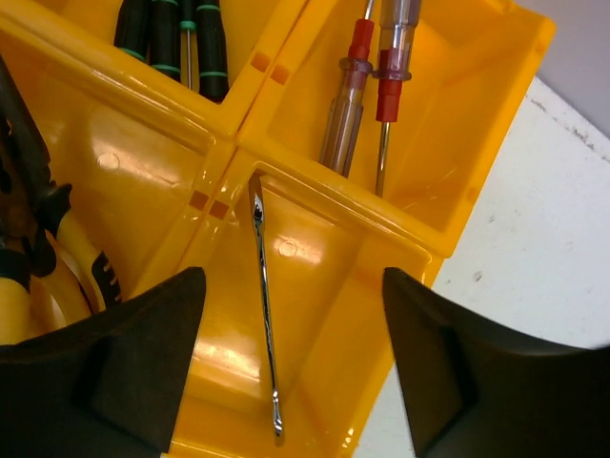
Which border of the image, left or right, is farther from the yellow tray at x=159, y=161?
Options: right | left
right
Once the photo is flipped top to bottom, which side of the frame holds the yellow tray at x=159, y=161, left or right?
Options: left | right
left
